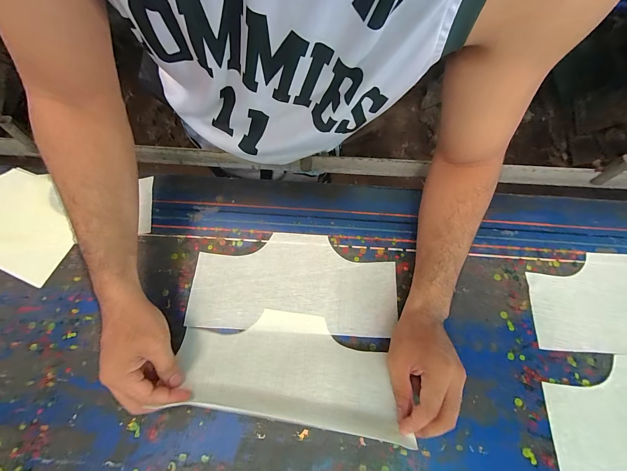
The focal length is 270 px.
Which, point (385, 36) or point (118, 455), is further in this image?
point (118, 455)

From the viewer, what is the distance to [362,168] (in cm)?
49.2

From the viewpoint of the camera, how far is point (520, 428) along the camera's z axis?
367mm

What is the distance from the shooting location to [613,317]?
411 mm

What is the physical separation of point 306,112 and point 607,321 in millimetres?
533

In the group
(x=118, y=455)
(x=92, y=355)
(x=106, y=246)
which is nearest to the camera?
(x=106, y=246)

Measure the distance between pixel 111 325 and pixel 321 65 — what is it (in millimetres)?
345

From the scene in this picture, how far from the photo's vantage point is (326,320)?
1.324 feet

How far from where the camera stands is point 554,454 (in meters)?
0.36

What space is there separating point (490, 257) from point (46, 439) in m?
0.67

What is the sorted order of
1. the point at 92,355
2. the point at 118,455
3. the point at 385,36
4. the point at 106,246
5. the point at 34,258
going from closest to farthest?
the point at 385,36 → the point at 106,246 → the point at 118,455 → the point at 92,355 → the point at 34,258

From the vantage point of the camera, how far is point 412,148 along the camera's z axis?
5.059 ft

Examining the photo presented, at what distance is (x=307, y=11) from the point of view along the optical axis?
0.658 ft

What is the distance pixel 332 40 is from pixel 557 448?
0.55 m

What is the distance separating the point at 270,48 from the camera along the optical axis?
0.24 metres

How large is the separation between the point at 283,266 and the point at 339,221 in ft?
0.40

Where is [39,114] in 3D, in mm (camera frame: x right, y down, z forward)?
(-282, -124, 282)

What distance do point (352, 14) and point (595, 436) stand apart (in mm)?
576

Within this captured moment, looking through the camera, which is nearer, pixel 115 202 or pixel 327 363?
pixel 115 202

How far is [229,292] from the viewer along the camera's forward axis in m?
0.42

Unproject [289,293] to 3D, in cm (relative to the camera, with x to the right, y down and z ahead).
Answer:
(-3.6, 8.9, 41.7)

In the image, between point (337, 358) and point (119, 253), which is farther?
point (337, 358)

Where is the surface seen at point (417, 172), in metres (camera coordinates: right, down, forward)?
(0.187, -0.111, 0.490)
